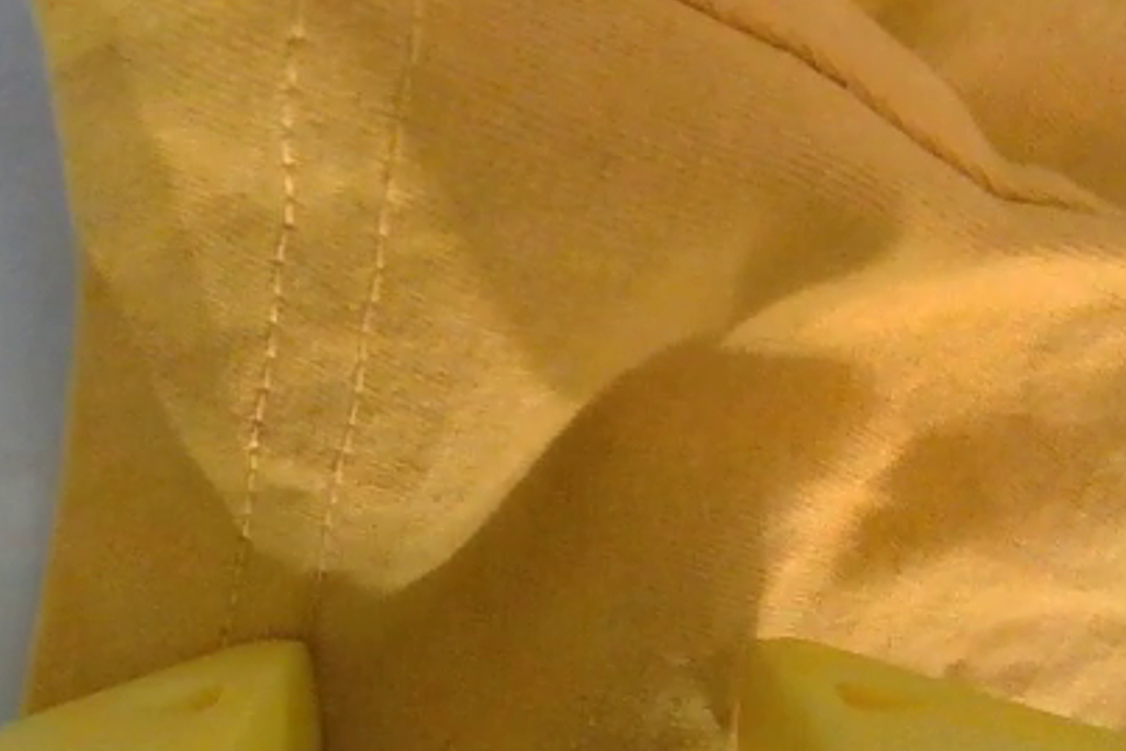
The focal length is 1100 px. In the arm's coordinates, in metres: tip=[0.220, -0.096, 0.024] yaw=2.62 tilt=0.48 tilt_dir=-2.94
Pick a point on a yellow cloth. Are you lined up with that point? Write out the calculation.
Yellow cloth: at (579, 322)
Spot straight below the gripper: (526, 697)
Offset right in the image ≈ 0.003 m
Offset up in the image ≈ 0.033 m
Image right, in the arm's axes = (cos(yaw), sin(yaw)) = (cos(2.62), sin(2.62)) = (-0.867, 0.498)
Image up, in the arm's axes = (-sin(yaw), cos(yaw)) = (-0.498, -0.867)
Move = offset right * image right + offset up * image up = 0.003 * (-0.867, 0.498) + 0.033 * (-0.498, -0.867) = (-0.019, -0.027) m
New position = tip + move = (0.220, -0.096) + (-0.019, -0.027) = (0.201, -0.123) m
Distance to move = sqrt((-0.019)^2 + (-0.027)^2) = 0.033 m
Lined up (within 0.02 m)? 0.033 >= 0.02, so no
